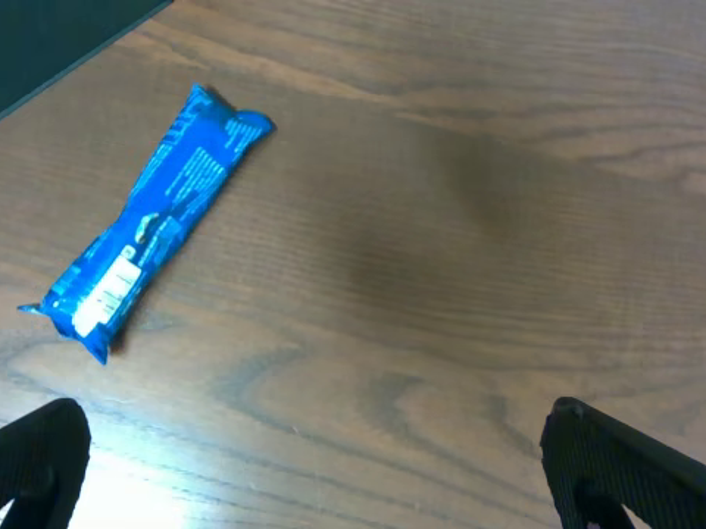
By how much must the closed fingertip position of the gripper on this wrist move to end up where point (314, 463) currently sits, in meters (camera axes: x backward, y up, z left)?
(-0.195, -0.087, 0.015)

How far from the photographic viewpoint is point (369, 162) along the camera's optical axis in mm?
340

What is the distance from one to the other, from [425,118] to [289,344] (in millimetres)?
192

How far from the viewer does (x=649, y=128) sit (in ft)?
1.282

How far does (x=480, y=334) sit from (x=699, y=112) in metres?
0.264

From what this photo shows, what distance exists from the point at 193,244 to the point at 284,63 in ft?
0.494

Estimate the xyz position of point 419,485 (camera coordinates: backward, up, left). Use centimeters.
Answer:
(-29.9, -13.7, -4.1)

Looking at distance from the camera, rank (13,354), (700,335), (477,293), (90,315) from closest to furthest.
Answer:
(90,315) < (13,354) < (477,293) < (700,335)

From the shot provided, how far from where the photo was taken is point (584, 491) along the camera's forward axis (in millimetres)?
83

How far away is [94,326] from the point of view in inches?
9.77

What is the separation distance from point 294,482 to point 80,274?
0.174 meters

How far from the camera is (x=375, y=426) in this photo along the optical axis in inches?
11.88

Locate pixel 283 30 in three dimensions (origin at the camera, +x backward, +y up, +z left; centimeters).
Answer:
(-35.1, 17.5, 5.3)

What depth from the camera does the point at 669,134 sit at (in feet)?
1.288

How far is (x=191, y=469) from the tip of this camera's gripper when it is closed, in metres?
0.220

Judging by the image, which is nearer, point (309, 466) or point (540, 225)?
point (309, 466)

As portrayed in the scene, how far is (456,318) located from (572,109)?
192 millimetres

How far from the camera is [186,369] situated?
28.7cm

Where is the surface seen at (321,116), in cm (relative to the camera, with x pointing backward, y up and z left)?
(-34.1, 10.6, 2.3)

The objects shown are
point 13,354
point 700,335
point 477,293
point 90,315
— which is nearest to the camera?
point 90,315

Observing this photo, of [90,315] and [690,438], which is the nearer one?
[90,315]

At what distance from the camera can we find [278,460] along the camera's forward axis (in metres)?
0.287

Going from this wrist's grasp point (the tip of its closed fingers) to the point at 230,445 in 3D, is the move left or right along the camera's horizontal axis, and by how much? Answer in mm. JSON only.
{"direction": "left", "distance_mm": 65}

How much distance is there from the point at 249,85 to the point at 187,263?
137 mm

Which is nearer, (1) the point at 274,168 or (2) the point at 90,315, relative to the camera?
(2) the point at 90,315

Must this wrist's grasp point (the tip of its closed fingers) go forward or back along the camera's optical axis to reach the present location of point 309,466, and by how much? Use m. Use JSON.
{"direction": "forward", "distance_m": 0.195}

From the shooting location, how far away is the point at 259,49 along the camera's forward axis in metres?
0.345
